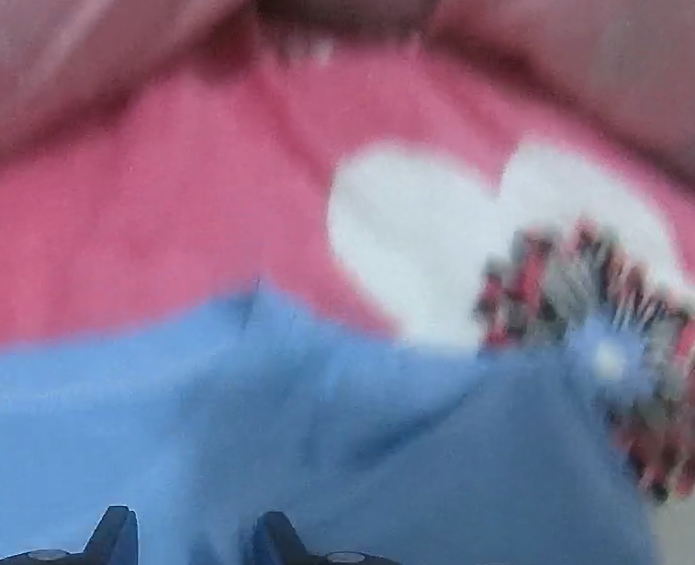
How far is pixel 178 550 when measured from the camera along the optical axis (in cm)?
17.8

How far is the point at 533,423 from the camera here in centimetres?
23.1

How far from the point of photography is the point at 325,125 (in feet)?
0.987

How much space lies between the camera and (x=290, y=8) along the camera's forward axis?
0.350m

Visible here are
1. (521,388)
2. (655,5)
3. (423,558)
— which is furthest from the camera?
(655,5)

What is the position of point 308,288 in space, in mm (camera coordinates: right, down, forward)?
(-14, 2, 246)

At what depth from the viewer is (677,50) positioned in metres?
0.307

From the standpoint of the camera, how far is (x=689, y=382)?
277 mm

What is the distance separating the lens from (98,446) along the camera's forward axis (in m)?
0.190

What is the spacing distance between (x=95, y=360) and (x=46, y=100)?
0.344ft

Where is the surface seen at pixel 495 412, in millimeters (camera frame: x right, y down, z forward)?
(52, 44, 230)

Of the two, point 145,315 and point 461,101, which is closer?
point 145,315

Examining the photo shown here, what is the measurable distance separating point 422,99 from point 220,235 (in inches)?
5.71

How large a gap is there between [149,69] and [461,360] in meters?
0.175

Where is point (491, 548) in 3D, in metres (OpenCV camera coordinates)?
(0.049, 0.082, 0.203)

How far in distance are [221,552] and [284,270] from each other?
0.105 m

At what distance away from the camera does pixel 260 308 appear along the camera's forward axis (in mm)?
219

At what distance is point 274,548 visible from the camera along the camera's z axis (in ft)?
0.367

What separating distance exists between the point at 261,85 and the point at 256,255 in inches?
3.85

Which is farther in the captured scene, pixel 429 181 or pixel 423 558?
pixel 429 181

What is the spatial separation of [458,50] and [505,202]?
10.9 cm

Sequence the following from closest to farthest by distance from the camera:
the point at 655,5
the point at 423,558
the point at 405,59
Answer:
the point at 423,558
the point at 655,5
the point at 405,59

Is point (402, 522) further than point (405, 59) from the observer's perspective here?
No
